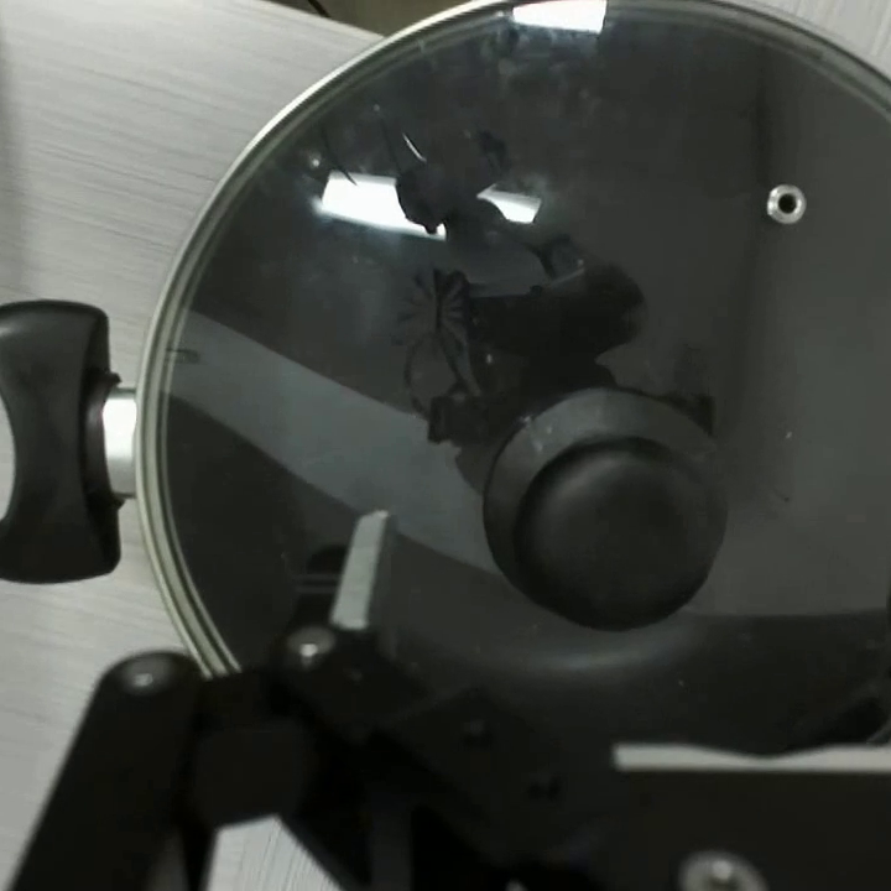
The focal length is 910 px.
Quick one: depth of the black knob @ (604,511)?
19.9 centimetres
What's the grasp width for the black knob @ (604,511)?
5.5 centimetres
